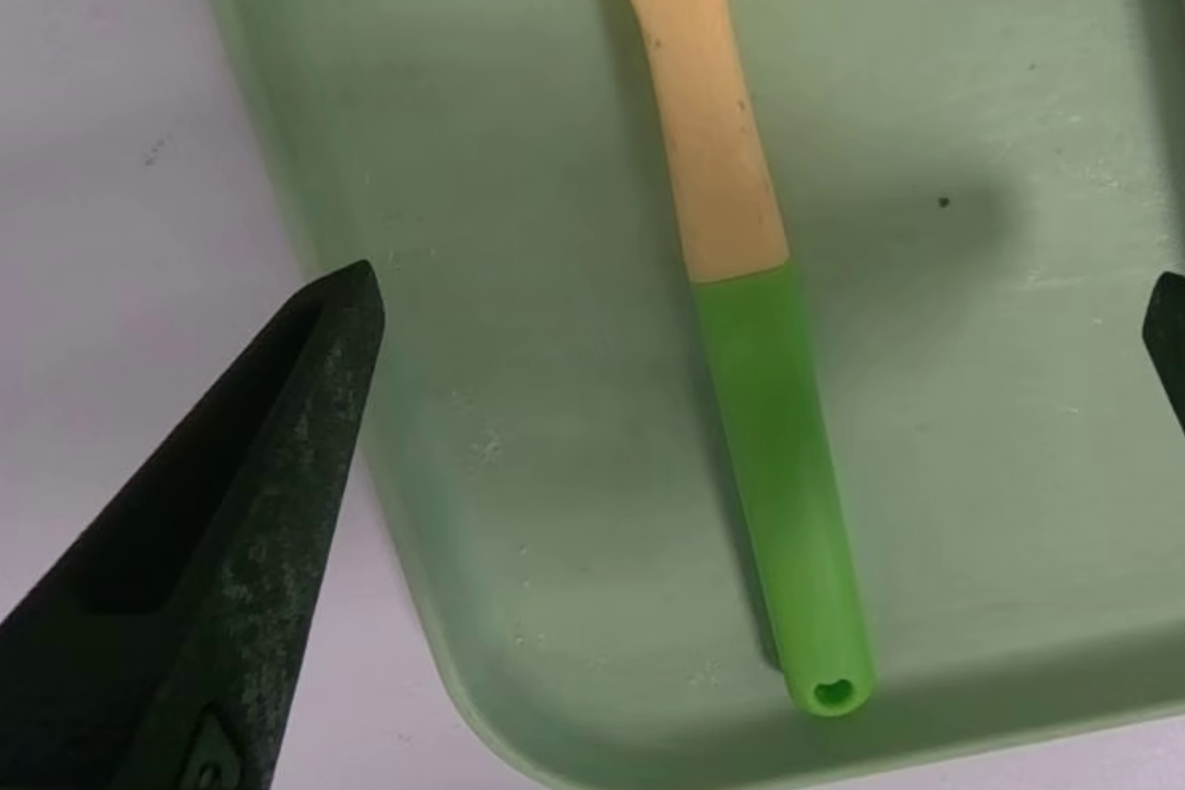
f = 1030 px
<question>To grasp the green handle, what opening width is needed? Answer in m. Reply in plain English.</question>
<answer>I'd estimate 0.014m.</answer>
